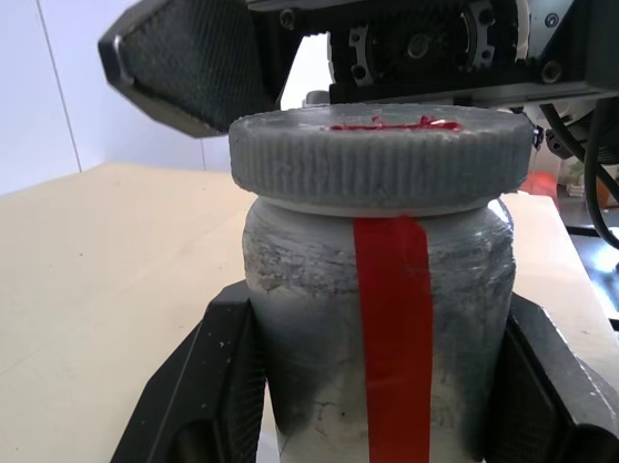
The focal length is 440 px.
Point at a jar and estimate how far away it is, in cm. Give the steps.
Location: (384, 383)
Opposite edges: (255, 316), (506, 316)
Apparent size = 506 - 255 = 251 px
Physical size ≈ 4.1 cm
Distance = focal length × physical size / apparent size = 440 × 4.1 / 251 = 7.2 cm
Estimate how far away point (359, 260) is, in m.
0.06
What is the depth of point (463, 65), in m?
0.12
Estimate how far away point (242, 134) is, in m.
0.06
